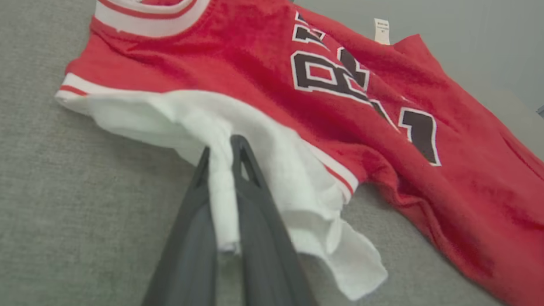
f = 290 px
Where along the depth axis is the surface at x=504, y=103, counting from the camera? ~439 millimetres.
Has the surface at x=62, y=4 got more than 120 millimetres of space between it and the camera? Yep.
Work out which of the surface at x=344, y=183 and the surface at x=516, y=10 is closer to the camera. The surface at x=344, y=183.
